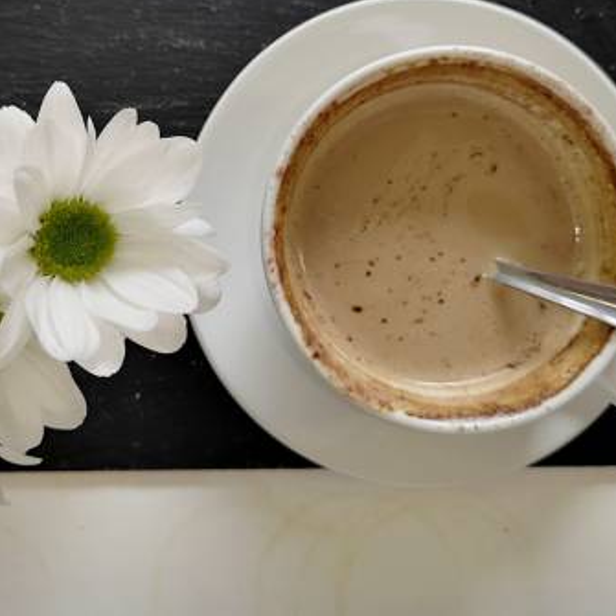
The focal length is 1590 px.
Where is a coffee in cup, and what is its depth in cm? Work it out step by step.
Pixel: (444, 232)
Edges: (348, 394), (550, 78)
Size in pixels = √((550 − 348)² + (394 − 78)²) = 375 px
Actual size ≈ 11.2 cm
Depth = focal length × actual size ÷ size in pixels = 1590 × 11.2 ÷ 375 = 47.5 cm
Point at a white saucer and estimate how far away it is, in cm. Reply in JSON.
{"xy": [238, 234], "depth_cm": 46.2}
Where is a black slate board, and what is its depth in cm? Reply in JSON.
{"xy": [179, 81], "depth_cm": 48.6}
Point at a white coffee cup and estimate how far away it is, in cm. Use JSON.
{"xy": [596, 370], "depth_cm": 43.2}
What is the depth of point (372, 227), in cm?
47.6
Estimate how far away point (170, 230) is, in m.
0.38
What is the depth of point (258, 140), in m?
0.46
